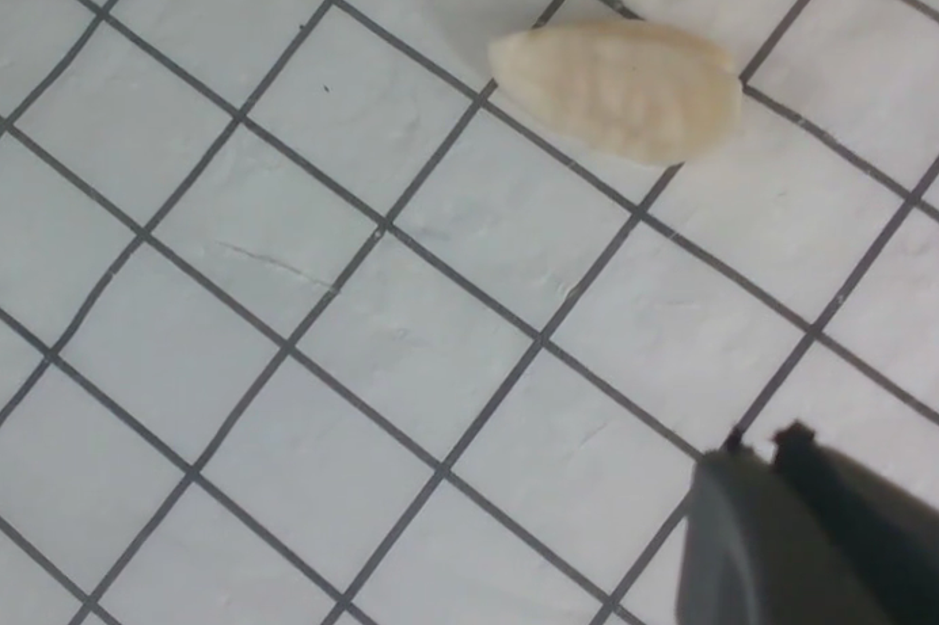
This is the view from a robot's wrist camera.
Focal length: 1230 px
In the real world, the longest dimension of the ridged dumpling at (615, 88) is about 5.9 cm.
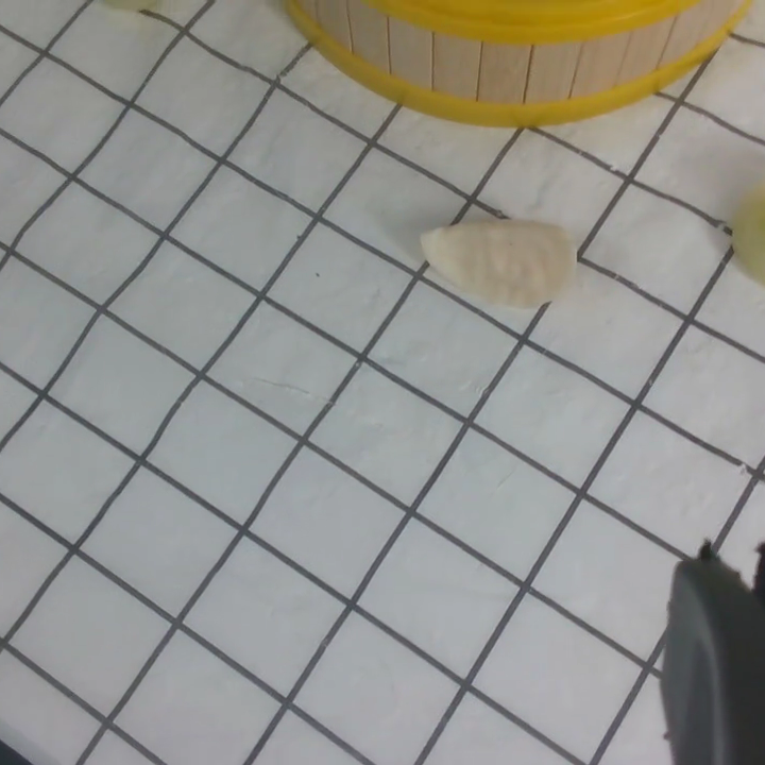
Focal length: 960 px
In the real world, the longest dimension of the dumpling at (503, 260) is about 5.7 cm.
